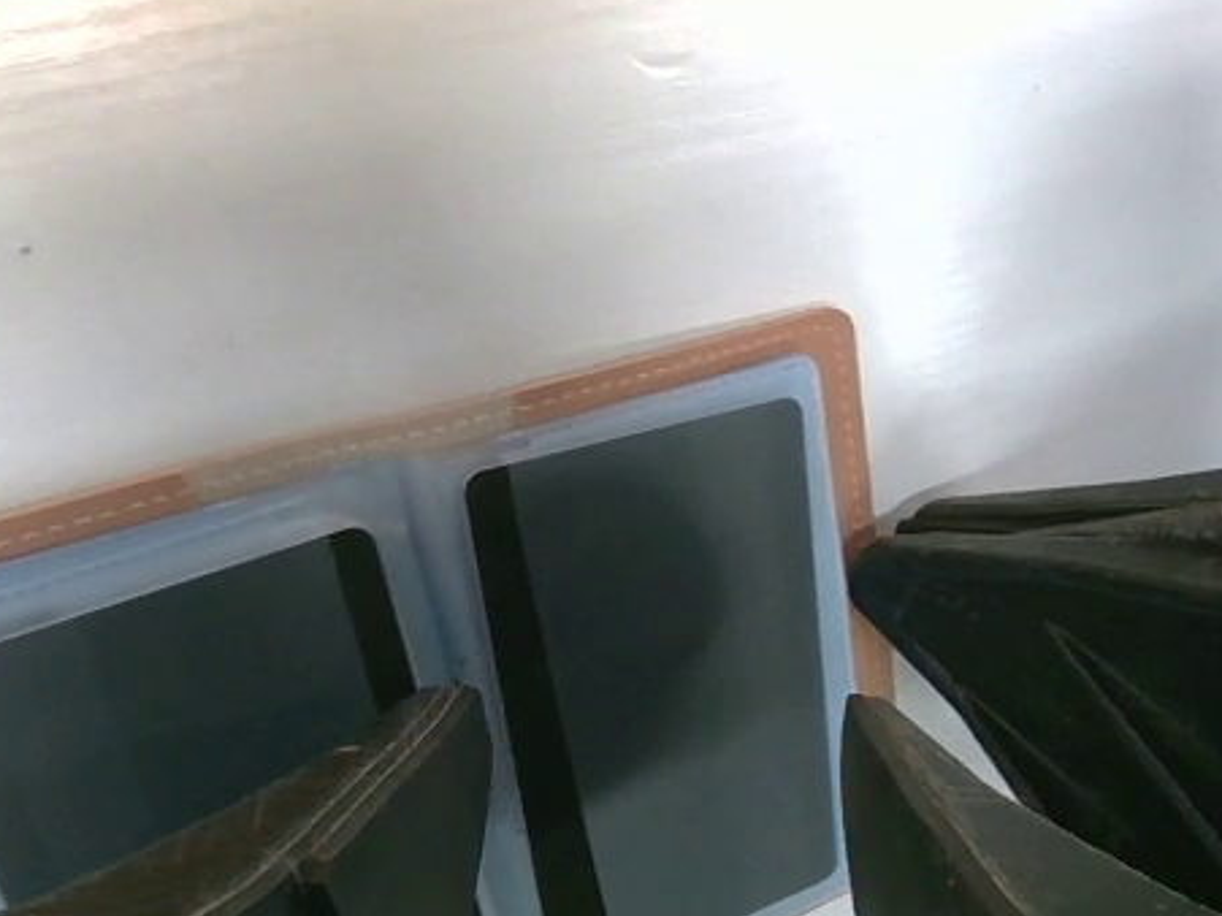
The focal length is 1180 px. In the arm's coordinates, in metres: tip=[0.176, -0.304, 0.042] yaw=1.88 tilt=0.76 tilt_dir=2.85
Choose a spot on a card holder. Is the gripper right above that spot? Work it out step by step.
Card holder: at (14, 689)
Spot straight below the gripper: (567, 641)
Gap right in the picture ≈ -0.073 m
Gap up in the picture ≈ 0.005 m (as if seen from straight overhead; perspective puts the point's pixel below the landing spot)
Picture right, in the arm's axes = (cos(yaw), sin(yaw)) = (cos(1.88), sin(1.88)) = (-0.304, 0.953)
Picture up, in the arm's axes = (-sin(yaw), cos(yaw)) = (-0.953, -0.304)
Move = gap right * picture right + gap up * picture up = -0.073 * (-0.304, 0.953) + 0.005 * (-0.953, -0.304) = (0.017, -0.071) m
Goal = tip + move = (0.176, -0.304) + (0.017, -0.071) = (0.193, -0.375) m
Distance to move = sqrt(0.017^2 + (-0.071)^2) = 0.073 m
Lined up (within 0.02 m)? 0.073 >= 0.02, so no
